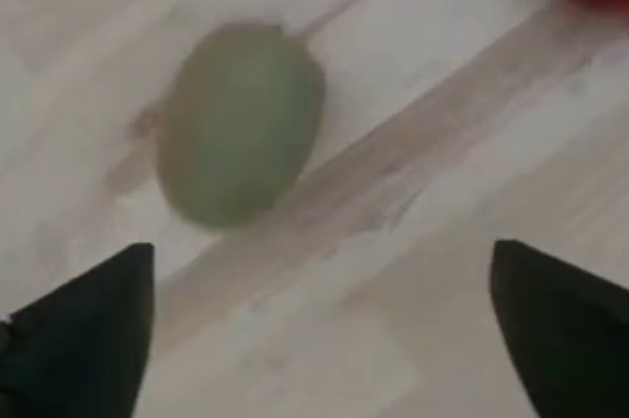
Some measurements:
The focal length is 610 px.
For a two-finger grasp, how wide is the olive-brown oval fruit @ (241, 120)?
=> approximately 5.8 centimeters
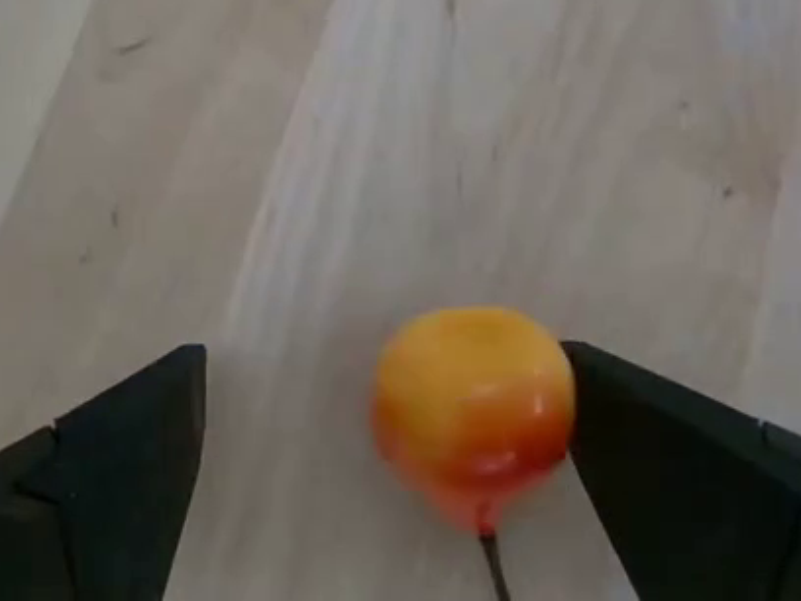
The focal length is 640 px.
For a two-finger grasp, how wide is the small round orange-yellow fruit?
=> approximately 2.9 centimeters
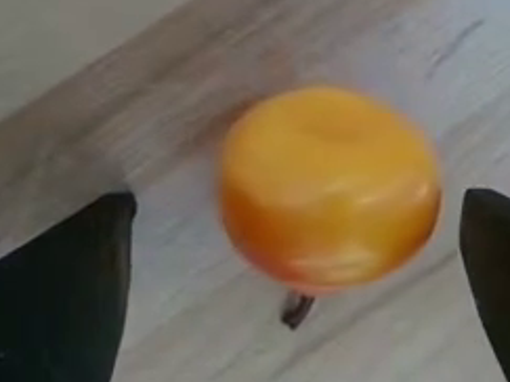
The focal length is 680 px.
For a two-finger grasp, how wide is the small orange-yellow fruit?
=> approximately 3.2 centimeters
